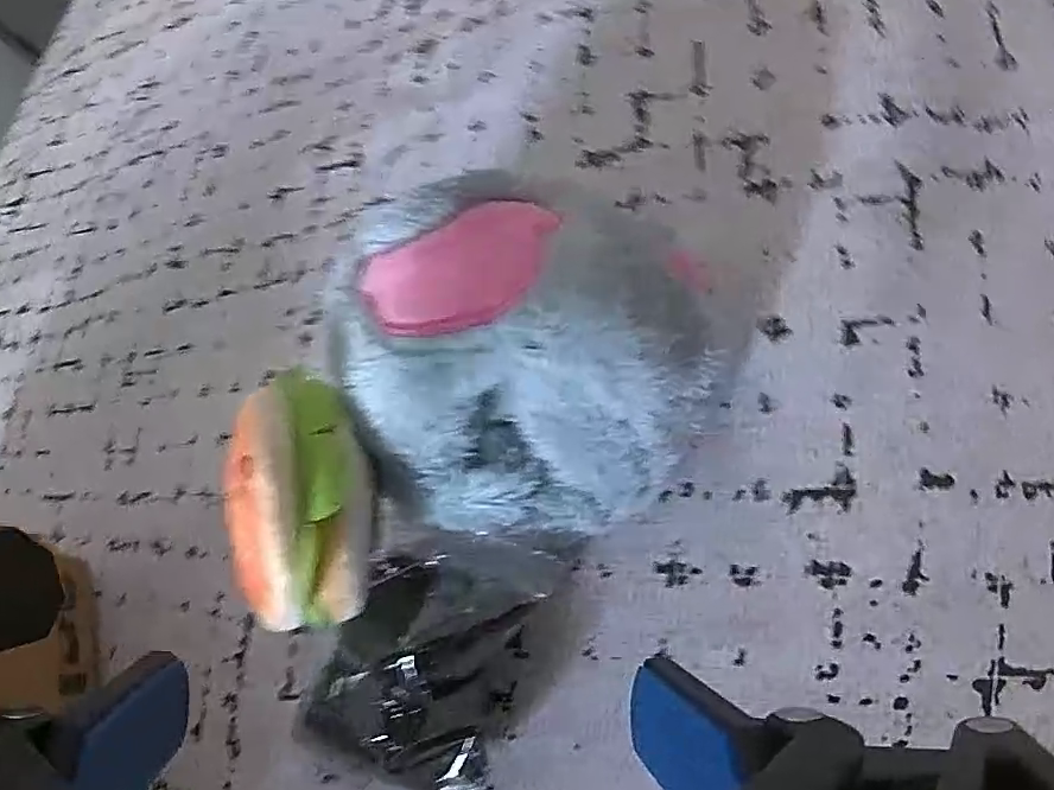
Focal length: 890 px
how wide the grey plush is? (in cm) Just the number.
7.6

How far does the grey plush lie from the point of view of this shot? (in cm) Just the number.
18.5

